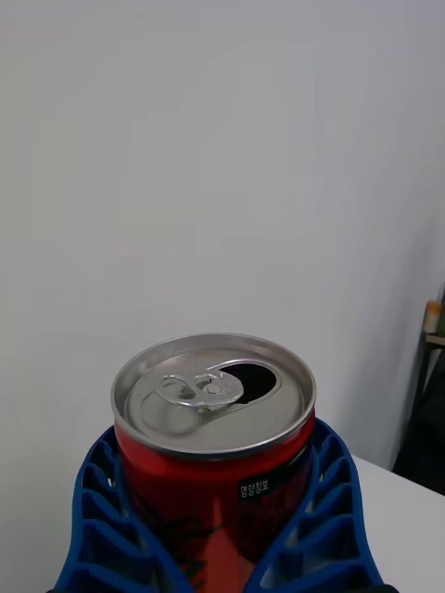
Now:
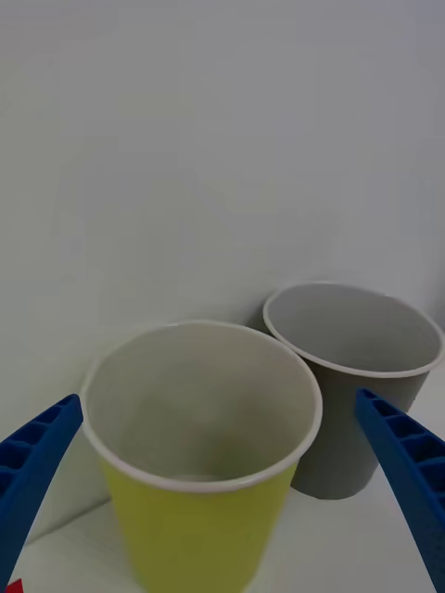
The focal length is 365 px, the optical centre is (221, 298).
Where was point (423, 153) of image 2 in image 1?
[286, 276]
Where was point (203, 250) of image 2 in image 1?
out of view
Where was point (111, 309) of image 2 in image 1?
out of view
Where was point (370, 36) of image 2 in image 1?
[157, 151]
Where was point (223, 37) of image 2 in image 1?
out of view
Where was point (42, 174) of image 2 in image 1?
out of view
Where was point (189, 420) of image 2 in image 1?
out of view
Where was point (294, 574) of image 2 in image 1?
out of view
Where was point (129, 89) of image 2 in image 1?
out of view
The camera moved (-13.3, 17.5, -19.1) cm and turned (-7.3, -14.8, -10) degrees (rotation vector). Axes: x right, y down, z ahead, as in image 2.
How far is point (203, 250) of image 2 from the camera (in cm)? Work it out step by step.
In image 1: out of view, so can't triangulate
Depth by eye: about 39.6 cm
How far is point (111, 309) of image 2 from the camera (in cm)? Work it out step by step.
In image 1: out of view, so can't triangulate
Depth by eye: about 35.5 cm
